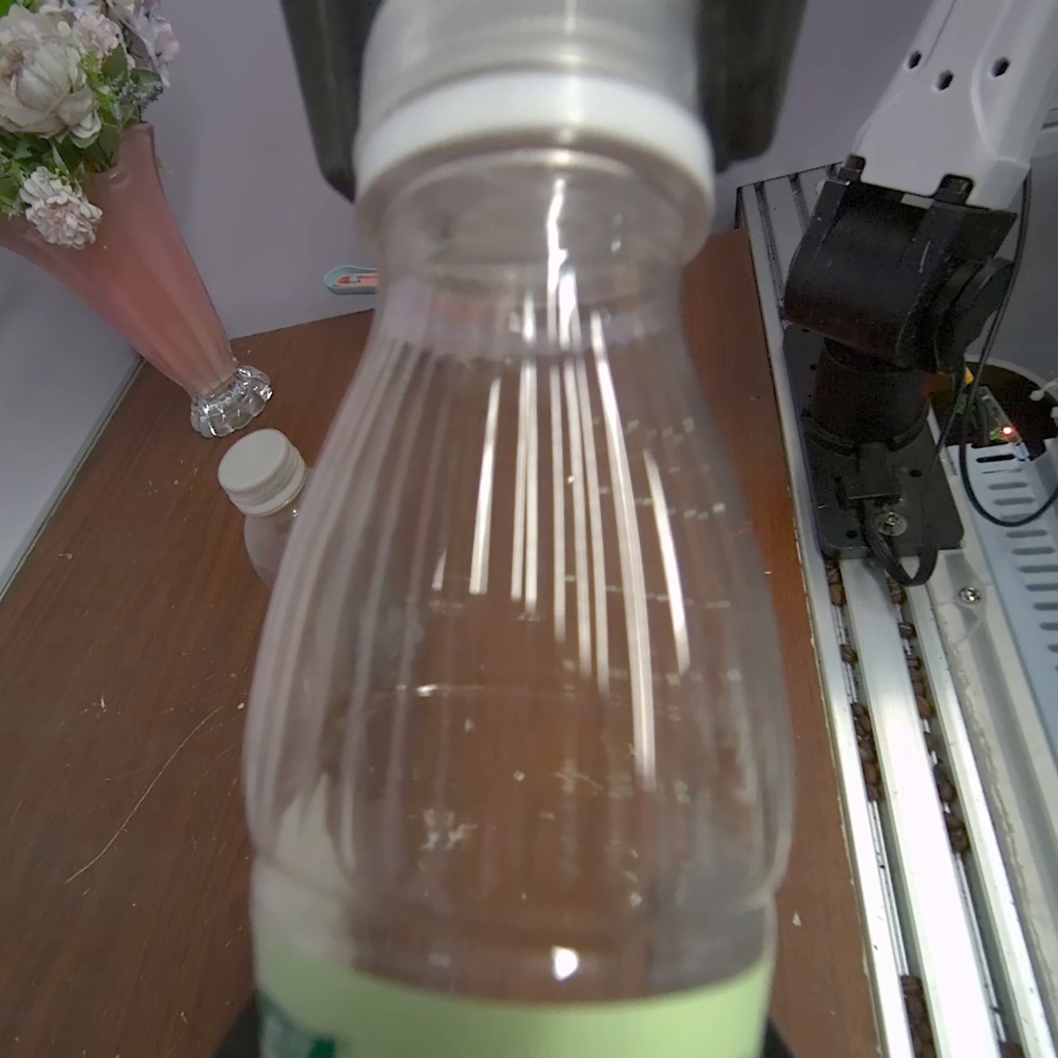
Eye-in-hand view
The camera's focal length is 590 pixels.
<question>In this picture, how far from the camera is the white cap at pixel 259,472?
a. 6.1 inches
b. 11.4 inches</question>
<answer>b. 11.4 inches</answer>
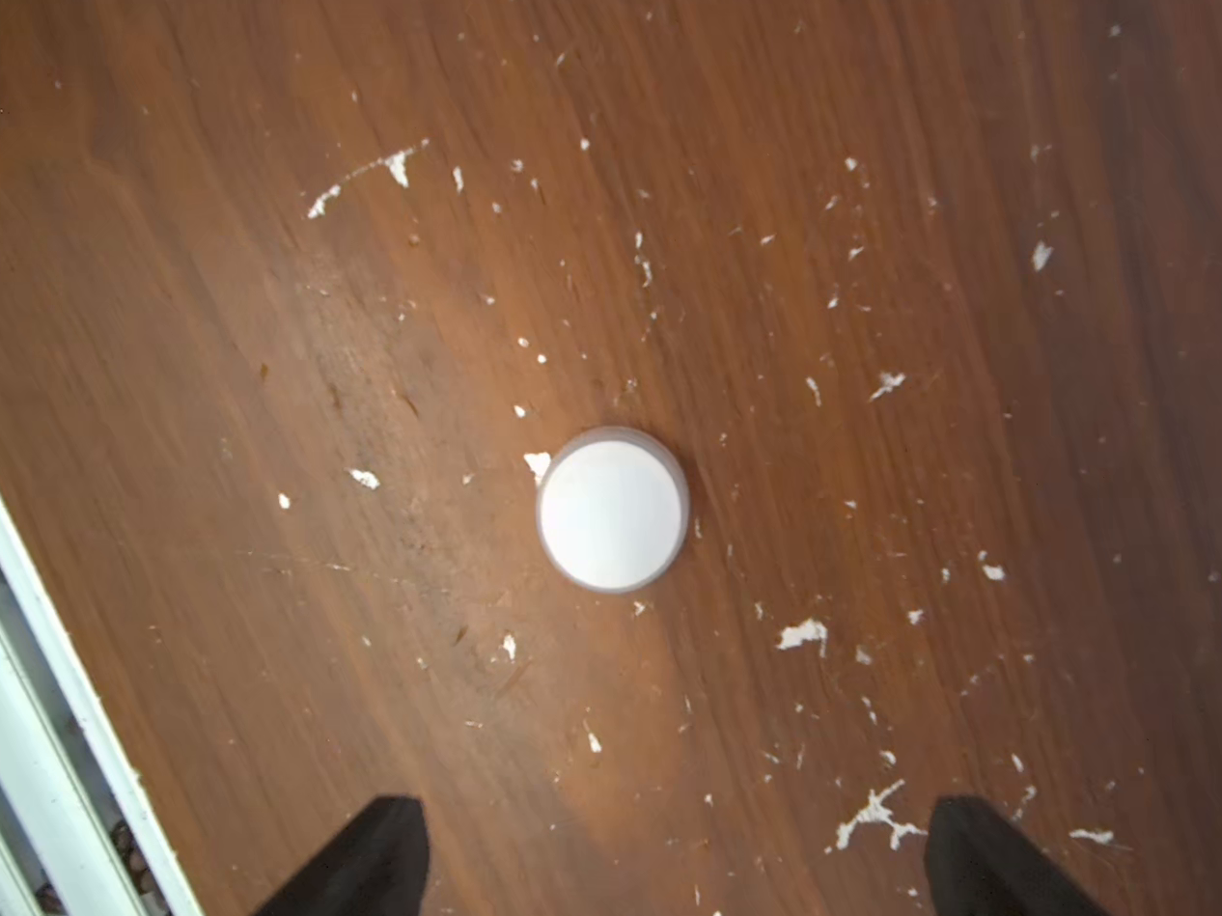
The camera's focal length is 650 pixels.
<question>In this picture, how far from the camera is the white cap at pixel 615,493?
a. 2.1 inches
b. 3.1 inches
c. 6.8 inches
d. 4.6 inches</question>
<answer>c. 6.8 inches</answer>
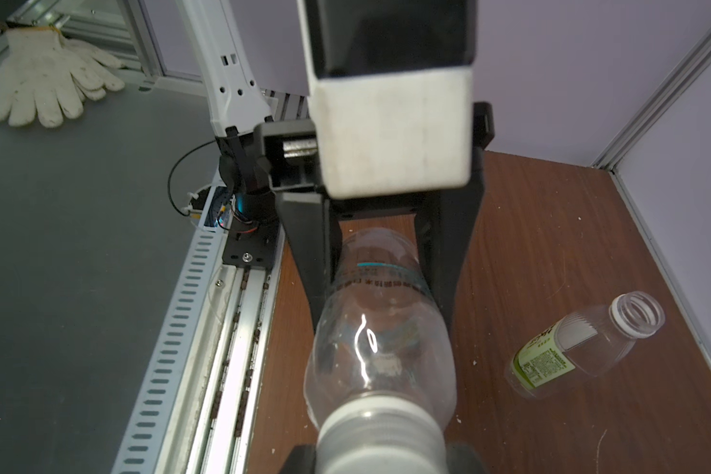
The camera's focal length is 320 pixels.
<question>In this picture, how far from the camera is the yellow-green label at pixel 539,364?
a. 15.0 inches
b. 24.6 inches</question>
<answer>a. 15.0 inches</answer>
